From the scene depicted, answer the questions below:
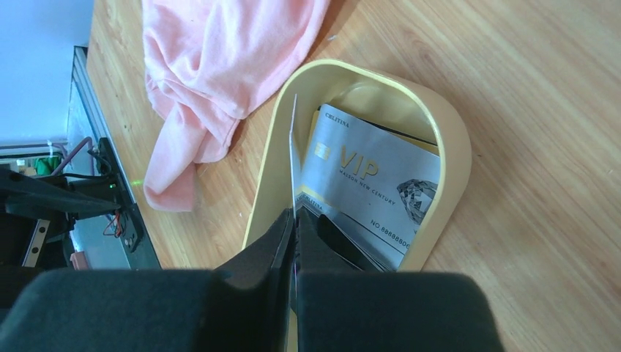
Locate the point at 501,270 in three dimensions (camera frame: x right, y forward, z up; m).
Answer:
(0.092, 0.148, -0.046)

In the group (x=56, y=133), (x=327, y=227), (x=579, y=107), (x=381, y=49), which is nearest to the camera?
(x=579, y=107)

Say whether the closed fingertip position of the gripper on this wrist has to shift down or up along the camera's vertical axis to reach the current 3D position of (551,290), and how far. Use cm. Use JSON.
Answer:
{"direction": "down", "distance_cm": 3.1}

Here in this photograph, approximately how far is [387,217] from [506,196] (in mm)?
56

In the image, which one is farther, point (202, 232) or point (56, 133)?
point (56, 133)

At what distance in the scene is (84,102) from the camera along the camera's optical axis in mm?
610

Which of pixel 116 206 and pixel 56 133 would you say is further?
pixel 56 133

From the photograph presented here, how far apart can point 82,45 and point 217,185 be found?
51.8 centimetres

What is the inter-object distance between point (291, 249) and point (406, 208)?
8.6 centimetres

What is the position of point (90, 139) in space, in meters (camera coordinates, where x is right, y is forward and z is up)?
(-0.396, 0.569, 0.063)

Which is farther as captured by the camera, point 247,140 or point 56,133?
point 56,133

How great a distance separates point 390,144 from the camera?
0.163 m

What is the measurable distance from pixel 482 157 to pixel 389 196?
47 millimetres

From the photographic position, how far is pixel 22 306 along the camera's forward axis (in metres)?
0.032

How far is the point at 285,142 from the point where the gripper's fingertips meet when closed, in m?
0.057

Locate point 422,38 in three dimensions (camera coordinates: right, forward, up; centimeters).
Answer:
(5.8, 15.8, 6.8)

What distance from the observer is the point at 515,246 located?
142 millimetres

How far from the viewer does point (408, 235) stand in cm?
16.1

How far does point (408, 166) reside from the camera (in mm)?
157

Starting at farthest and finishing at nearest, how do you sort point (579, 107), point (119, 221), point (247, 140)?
point (119, 221), point (247, 140), point (579, 107)

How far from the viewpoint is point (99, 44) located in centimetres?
51.0

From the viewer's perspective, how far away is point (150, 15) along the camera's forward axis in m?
0.262

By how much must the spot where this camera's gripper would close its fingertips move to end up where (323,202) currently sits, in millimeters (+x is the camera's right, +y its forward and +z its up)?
(16, 49, 2)

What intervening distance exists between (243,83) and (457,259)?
0.181 m

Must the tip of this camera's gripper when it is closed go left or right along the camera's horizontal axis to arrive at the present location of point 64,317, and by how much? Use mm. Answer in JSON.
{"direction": "left", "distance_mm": 18}

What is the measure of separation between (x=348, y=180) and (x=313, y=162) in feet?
0.090

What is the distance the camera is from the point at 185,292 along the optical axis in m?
0.032
